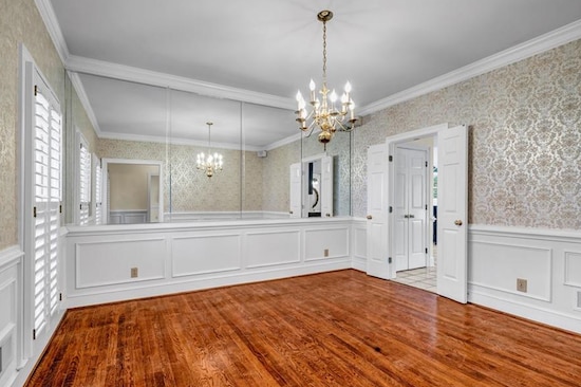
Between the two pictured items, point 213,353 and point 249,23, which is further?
point 249,23

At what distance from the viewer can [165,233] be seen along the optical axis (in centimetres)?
389

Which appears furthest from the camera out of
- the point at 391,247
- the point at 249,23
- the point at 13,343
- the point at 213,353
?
the point at 391,247

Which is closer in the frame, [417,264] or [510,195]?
[510,195]

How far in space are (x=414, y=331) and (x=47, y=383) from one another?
113 inches

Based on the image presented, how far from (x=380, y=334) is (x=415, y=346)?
1.03 ft

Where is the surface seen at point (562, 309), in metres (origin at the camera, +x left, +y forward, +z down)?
(-2.59, 3.04, 1.11)

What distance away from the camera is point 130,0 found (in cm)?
252

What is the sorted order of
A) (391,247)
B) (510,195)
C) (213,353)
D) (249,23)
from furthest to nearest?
(391,247) > (510,195) > (249,23) > (213,353)

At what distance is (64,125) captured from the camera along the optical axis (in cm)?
331

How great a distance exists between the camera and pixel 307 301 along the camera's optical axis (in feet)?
12.1

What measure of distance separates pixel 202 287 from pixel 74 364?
1.96 metres

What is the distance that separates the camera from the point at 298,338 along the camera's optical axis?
267 cm

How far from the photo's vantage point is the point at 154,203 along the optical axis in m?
3.90

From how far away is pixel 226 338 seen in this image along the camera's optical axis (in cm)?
265

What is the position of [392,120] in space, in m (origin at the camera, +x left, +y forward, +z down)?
(-1.55, 4.89, -1.11)

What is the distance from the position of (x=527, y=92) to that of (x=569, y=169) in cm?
90

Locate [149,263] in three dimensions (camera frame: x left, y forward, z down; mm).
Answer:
(1749, 3767, 873)

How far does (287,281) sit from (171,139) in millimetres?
2584

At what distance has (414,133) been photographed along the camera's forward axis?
14.8ft

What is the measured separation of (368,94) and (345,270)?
2853mm

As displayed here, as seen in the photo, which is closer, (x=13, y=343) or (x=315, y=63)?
(x=13, y=343)

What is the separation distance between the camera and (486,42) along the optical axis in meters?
3.32
